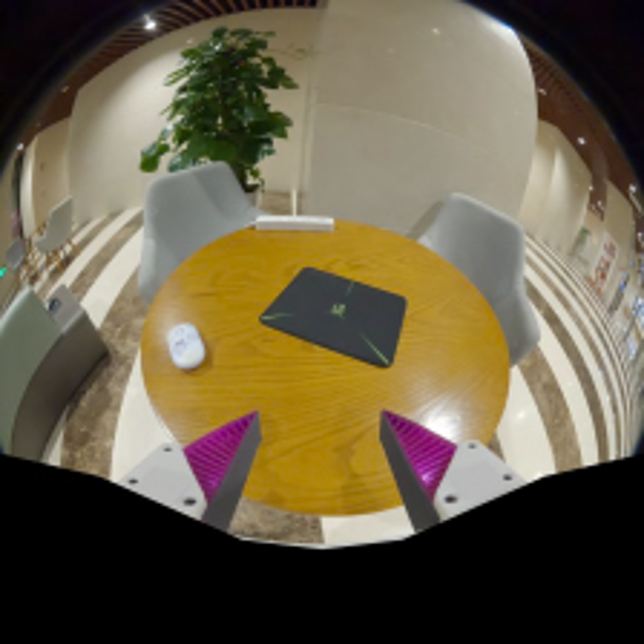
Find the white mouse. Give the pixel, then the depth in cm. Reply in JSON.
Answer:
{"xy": [185, 346], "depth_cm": 35.9}

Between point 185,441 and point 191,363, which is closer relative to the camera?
point 185,441

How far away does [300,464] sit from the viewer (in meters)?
0.279

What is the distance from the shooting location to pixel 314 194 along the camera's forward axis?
108.5cm

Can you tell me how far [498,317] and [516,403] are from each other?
750 millimetres

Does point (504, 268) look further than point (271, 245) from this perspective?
Yes

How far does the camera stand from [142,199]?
2.935 m

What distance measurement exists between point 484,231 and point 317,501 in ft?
4.272

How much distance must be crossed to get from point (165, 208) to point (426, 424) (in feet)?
4.250

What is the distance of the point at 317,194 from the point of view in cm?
108.6

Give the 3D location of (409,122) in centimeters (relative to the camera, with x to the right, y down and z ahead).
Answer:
(40.8, -93.1, 83.7)

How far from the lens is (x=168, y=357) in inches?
14.44

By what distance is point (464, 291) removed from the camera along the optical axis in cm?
57.9

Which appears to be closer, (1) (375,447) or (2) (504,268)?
(1) (375,447)

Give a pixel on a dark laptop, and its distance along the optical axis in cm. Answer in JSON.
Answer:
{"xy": [349, 309], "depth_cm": 48.7}

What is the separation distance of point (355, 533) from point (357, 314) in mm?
916

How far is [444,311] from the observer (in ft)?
1.686

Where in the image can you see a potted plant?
(225, 102)

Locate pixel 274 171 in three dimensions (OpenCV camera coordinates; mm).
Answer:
(-697, -2184, 3151)

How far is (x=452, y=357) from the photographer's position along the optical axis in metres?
0.422
